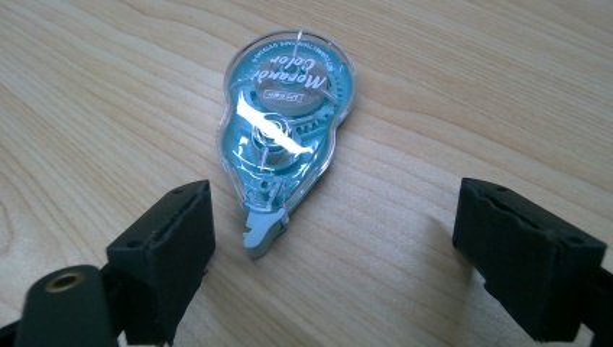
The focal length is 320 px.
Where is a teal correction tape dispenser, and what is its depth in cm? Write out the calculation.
Location: (289, 86)
Edge pixels: (221, 120), (328, 162)
Apparent span = sqrt((328 - 221)^2 + (162 - 120)^2) = 115 px
True span ≈ 4.3 cm
Distance = focal length * true span / apparent span = 320 * 4.3 / 115 = 12.0 cm
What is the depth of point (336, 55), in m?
0.13
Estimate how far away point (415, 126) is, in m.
0.13
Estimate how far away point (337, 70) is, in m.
0.12
